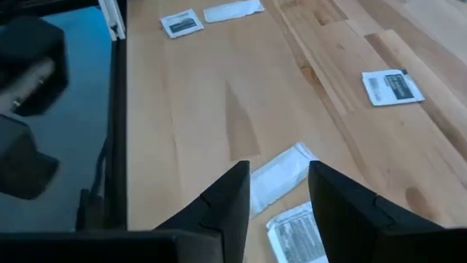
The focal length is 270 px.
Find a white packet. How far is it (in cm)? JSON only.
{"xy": [181, 24], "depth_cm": 39.9}
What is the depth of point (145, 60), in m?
0.359
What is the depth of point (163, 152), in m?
0.278
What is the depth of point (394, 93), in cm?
30.4
